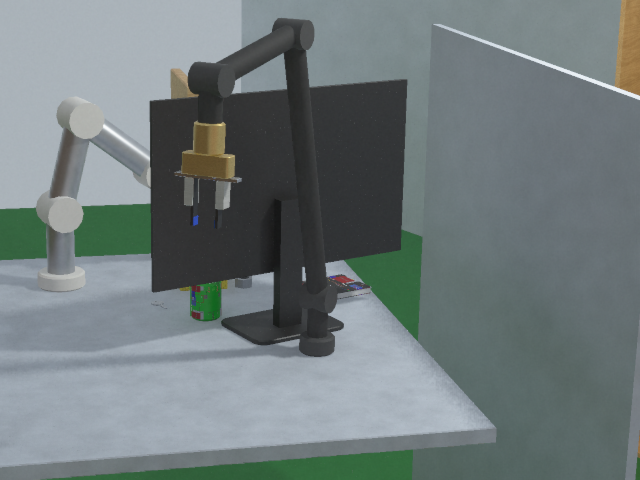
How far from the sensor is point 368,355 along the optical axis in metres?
2.704

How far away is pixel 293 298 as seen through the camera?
111.16 inches

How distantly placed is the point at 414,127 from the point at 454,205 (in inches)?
150.89

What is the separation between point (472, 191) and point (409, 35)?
13.019ft

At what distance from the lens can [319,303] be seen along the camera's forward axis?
2659mm

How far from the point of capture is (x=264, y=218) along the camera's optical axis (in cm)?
276.8

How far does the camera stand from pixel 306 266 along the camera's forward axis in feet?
8.677

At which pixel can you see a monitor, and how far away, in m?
[269,195], 2.762 m

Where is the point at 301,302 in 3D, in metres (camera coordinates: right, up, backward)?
(-0.036, -0.123, -2.681)

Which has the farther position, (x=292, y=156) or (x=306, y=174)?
(x=292, y=156)

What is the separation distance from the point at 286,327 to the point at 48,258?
60.7 cm

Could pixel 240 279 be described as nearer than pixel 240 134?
No

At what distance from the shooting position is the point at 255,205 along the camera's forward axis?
274.8cm

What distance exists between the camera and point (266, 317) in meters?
2.885

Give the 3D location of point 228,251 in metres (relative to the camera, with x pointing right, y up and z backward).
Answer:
(-0.183, -0.023, -2.736)

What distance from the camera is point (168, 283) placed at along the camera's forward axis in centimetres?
267.3

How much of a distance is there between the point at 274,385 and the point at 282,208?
399 millimetres

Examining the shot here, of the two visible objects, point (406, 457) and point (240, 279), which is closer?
point (240, 279)
